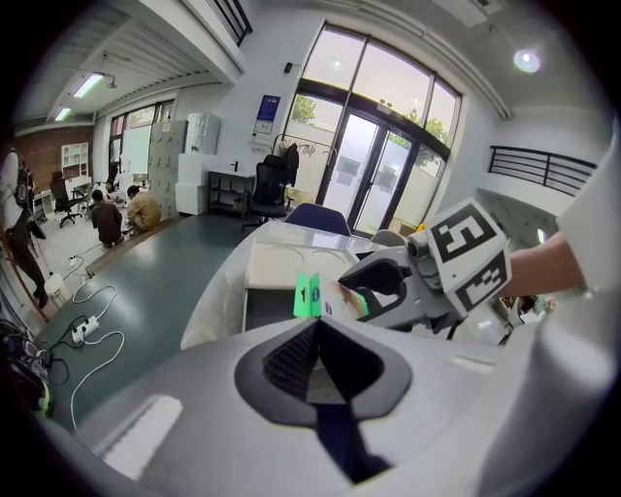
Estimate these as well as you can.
farther item, the spot at pixel (x=268, y=260) vs the spot at pixel (x=334, y=231): the spot at pixel (x=334, y=231)
sensor-to-spot at pixel (x=274, y=228) distance: 23.2 inches
nearer item, the spot at pixel (x=440, y=249) vs the spot at pixel (x=359, y=187): the spot at pixel (x=440, y=249)
the spot at pixel (x=258, y=152) camera distance: 83.1 inches
estimated 3D distance, the spot at pixel (x=440, y=249) to the spot at pixel (x=274, y=228): 22.0 inches
sensor-to-spot at pixel (x=282, y=288) distance: 8.5 inches
Euclidean the spot at pixel (x=258, y=152)–the spot at pixel (x=334, y=231): 87.8 inches
